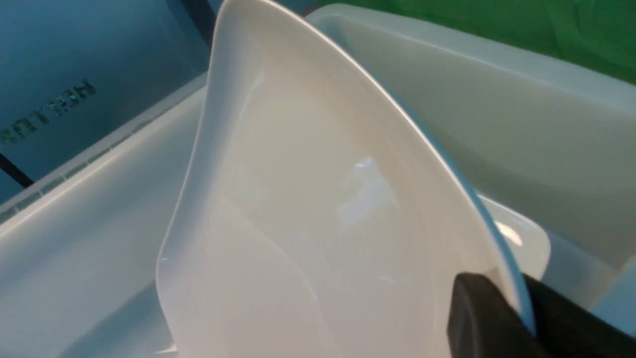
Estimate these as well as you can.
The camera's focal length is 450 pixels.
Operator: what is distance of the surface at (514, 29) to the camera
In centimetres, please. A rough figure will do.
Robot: Around 35 centimetres.
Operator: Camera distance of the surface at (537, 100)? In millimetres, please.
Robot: Close to 329 millimetres.
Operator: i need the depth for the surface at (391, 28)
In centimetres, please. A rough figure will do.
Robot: Approximately 43 centimetres.
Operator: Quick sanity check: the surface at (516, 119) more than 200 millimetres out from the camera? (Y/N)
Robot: Y
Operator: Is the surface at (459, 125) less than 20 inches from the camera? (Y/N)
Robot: Y
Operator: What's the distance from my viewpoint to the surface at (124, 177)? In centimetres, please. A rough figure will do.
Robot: Depth: 43 centimetres.
